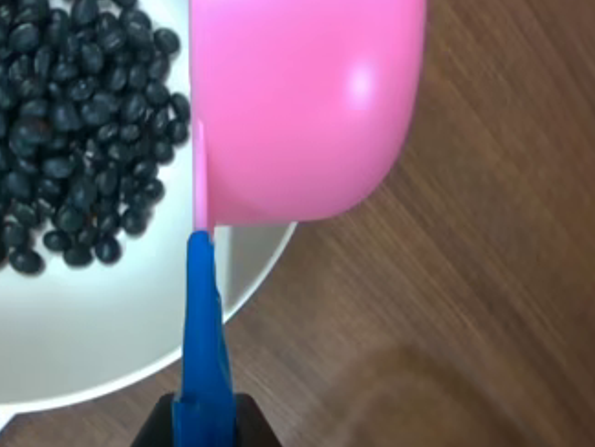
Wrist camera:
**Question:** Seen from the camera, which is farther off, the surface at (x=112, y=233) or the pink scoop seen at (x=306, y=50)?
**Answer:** the surface at (x=112, y=233)

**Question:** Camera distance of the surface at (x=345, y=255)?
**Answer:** I'd say 30.2 cm.

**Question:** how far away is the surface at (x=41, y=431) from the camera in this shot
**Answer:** The surface at (x=41, y=431) sits about 24.1 cm away.

